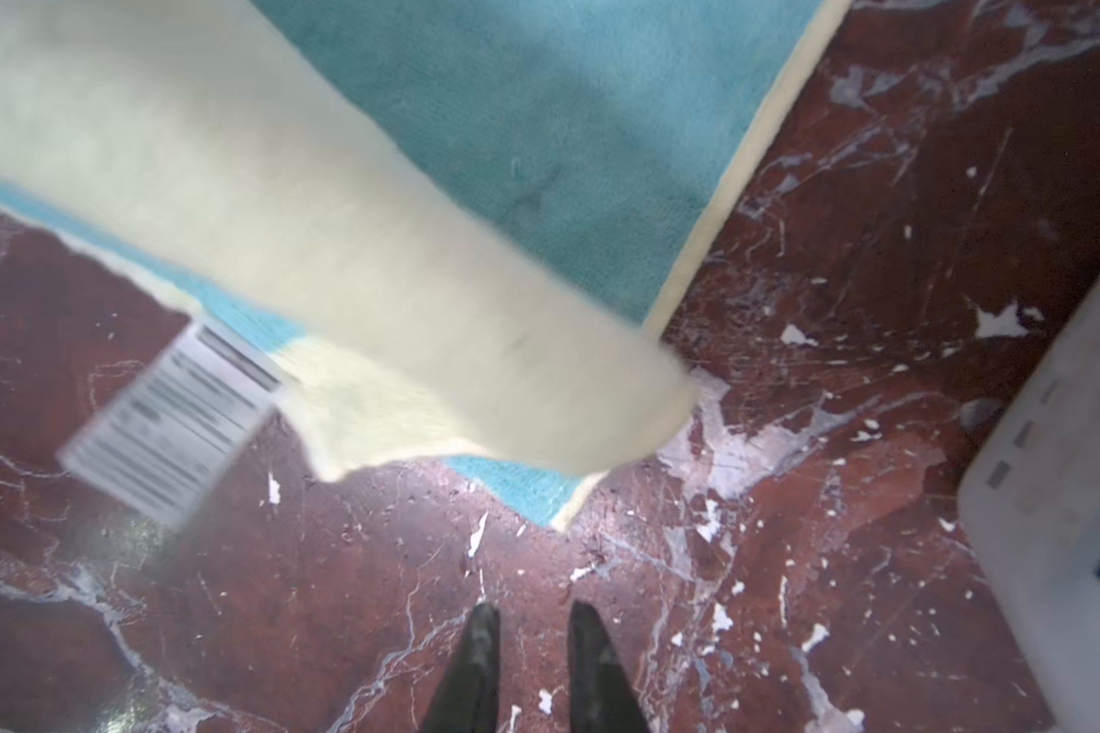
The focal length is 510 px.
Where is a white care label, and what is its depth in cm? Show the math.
Location: (163, 441)
Edge pixels: (128, 385), (229, 464)
Span in pixels = √((229 − 128)² + (464 − 385)²) = 128 px
Real span ≈ 4.4 cm
Distance = focal length × real span ÷ span in pixels = 510 × 4.4 ÷ 128 = 17.5 cm
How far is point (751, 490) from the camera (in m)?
0.151
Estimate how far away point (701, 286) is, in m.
0.142
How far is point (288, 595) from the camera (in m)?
0.187
